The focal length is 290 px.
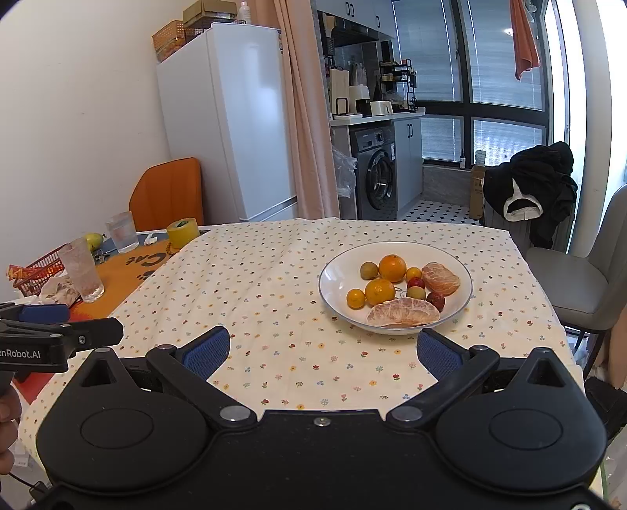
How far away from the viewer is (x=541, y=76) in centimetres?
159.0

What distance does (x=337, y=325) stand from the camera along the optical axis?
1.197ft

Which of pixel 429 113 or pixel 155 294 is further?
pixel 429 113

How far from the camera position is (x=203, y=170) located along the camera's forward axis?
1.192 m

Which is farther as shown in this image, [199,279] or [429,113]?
[429,113]

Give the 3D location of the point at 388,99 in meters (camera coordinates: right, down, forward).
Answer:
(0.642, -1.531, 2.467)

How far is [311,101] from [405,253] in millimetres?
1098

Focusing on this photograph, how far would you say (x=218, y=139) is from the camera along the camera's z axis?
105.7 cm

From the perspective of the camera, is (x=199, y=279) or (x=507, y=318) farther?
(x=199, y=279)

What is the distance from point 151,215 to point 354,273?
3.969ft

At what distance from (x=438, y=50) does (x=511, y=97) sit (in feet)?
2.705

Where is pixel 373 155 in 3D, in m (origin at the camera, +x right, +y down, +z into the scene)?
(0.344, -0.694, 1.867)

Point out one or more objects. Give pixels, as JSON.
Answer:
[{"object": "red basket", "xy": [39, 272]}]

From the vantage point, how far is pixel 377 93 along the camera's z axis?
252.8 cm

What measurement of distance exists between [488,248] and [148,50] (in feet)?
5.509

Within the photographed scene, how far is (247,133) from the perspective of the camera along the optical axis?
1.082m

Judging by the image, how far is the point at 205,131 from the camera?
1.074 metres

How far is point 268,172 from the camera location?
4.029 feet
